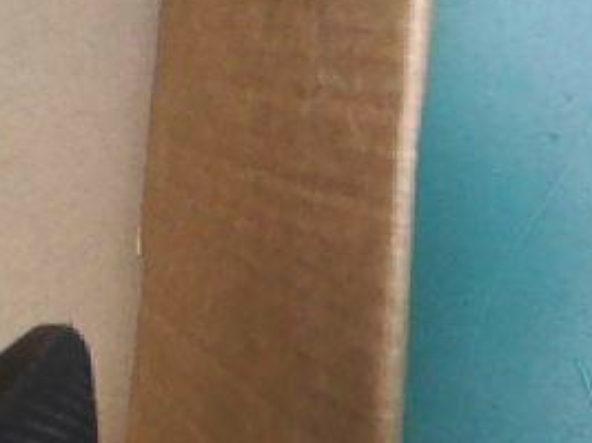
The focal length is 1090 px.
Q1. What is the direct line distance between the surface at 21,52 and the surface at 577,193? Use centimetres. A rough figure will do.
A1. approximately 13 cm

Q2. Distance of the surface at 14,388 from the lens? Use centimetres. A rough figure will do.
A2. approximately 10 cm

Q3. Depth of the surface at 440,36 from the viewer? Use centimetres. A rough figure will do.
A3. approximately 24 cm

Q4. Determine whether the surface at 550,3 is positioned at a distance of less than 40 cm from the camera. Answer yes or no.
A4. yes

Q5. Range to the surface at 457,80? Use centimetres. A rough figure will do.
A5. approximately 24 cm

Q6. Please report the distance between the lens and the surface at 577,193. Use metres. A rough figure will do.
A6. approximately 0.24 m

